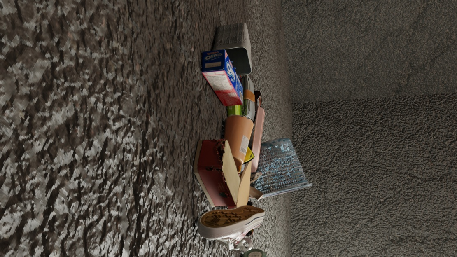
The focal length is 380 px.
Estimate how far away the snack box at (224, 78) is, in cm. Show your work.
Opposite edges: (208, 51), (235, 105)
Real span ≈ 15.0 cm
Span in the image = √((235 - 208)² + (105 - 51)²) = 60 px
Depth = focal length · real span / span in the image = 380 · 15.0 / 60 = 95.0 cm
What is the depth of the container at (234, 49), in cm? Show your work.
Opposite edges: (239, 22), (239, 75)
Real span ≈ 13.6 cm
Span in the image = 75 - 22 = 53 px
Depth = focal length · real span / span in the image = 380 · 13.6 / 53 = 97.5 cm
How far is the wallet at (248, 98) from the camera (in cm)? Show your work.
Opposite edges: (248, 75), (249, 118)
Real span ≈ 13.5 cm
Span in the image = √((249 - 248)² + (118 - 75)²) = 43 px
Depth = focal length · real span / span in the image = 380 · 13.5 / 43 = 119.3 cm
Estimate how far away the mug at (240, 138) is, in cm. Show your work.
Opposite edges: (249, 118), (236, 165)
Real span ≈ 13.1 cm
Span in the image = √((249 - 236)² + (165 - 118)²) = 49 px
Depth = focal length · real span / span in the image = 380 · 13.1 / 49 = 101.6 cm
